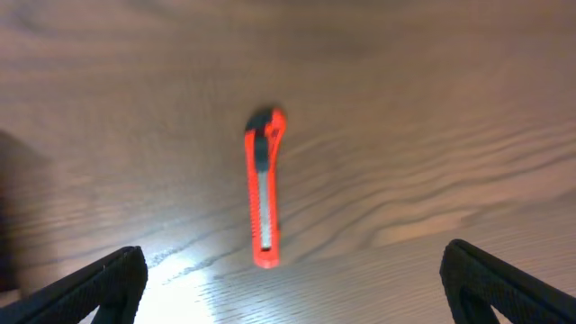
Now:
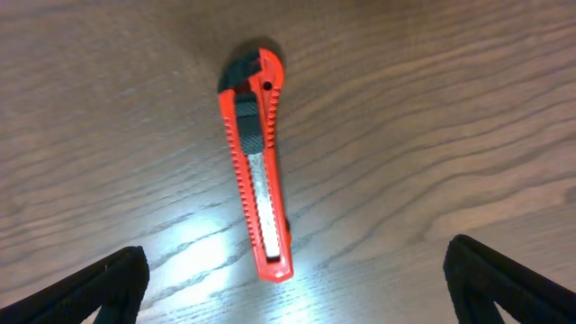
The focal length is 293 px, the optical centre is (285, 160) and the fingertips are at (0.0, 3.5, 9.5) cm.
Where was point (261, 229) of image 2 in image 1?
[260, 226]
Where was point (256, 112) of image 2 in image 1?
[267, 147]
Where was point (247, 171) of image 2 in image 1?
[255, 185]
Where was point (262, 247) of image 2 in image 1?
[259, 239]
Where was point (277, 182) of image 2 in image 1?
[275, 194]
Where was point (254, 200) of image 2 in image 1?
[258, 204]
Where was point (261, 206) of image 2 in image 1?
[262, 209]
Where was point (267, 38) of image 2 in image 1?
[278, 102]
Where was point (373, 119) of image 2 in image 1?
[340, 158]
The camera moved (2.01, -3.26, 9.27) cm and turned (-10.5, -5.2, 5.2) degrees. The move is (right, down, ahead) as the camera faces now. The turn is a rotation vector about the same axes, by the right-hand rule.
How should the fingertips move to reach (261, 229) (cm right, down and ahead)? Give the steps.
Match in image 1: (260, 226)
Lens distortion: small
Without the rotation = (260, 226) rotated by (10.5, 5.2, -5.2) degrees = (290, 172)
Disparity in y = 172 - 229 = -57 px
Pixels from centre = 172 - 160 = 12 px
Depth = (focal length * move down - pixels from centre * move ahead) / disparity = (293 * (-3.26) - 12 * 9.27) / (-57) = (-955.18 - 111.24) / (-57) = -1066.42 / (-57) = 18.7 cm
Right of the camera = (x - centre x) * depth / focal length = (261 - 285) * 18.7 / 293 = -1.5 cm
Down from the camera = (y - centre y) * depth / focal length = (229 - 160) * 18.7 / 293 = 4.4 cm
Offset = (right, down, depth) - fingertips = (-1.5, 4.4, 18.7) - (0.0, 3.5, 9.5) = (-1.5, 0.9, 9.2) cm
Would the fingertips close on that exact spot? no
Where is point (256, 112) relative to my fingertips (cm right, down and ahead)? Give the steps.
Match in image 1: (267, 147)
Lens distortion: small
Without the rotation = (267, 147) rotated by (10.5, 5.2, -5.2) degrees = (290, 93)
Disparity in x = 290 - 256 = 34 px
Pixels from centre = 290 - 285 = 5 px
Depth = (focal length * move right - pixels from centre * move ahead) / disparity = (293 * 2.01 - 5 * 9.27) / 34 = (588.93 - 46.35) / 34 = 542.58 / 34 = 16.0 cm
Right of the camera = (x - centre x) * depth / focal length = (256 - 285) * 16.0 / 293 = -1.6 cm
Down from the camera = (y - centre y) * depth / focal length = (112 - 160) * 16.0 / 293 = -2.6 cm
Offset = (right, down, depth) - fingertips = (-1.6, -2.6, 16.0) - (0.0, 3.5, 9.5) = (-1.6, -6.1, 6.5) cm
Would the fingertips close on that exact spot? no
